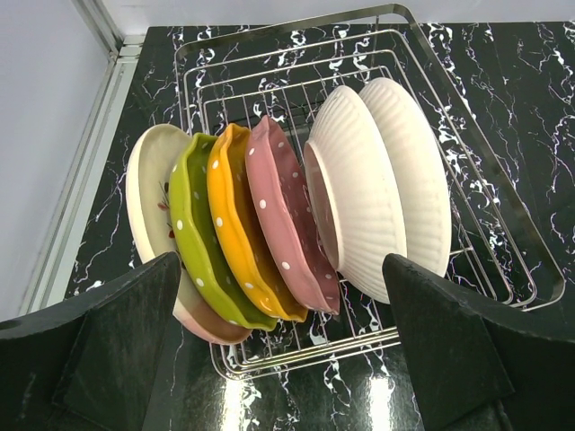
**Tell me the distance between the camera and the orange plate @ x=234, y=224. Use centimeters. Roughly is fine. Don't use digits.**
twenty-five centimetres

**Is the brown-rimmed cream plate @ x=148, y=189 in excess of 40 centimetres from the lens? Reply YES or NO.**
NO

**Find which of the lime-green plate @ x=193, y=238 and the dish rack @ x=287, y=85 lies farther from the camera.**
the dish rack

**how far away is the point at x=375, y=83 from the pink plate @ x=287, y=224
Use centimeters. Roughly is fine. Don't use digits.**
fourteen centimetres

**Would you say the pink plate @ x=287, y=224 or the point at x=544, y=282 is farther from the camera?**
the point at x=544, y=282

